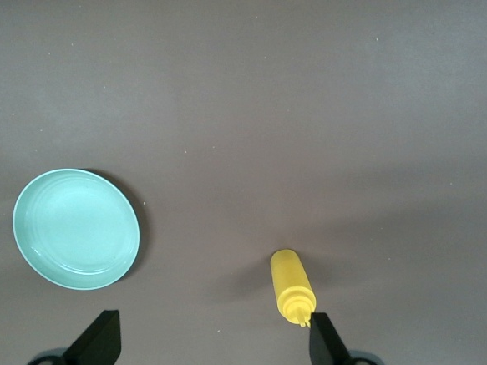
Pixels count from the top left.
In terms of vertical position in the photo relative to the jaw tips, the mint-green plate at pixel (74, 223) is further up.
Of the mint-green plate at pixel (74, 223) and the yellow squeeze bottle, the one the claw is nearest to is the yellow squeeze bottle.
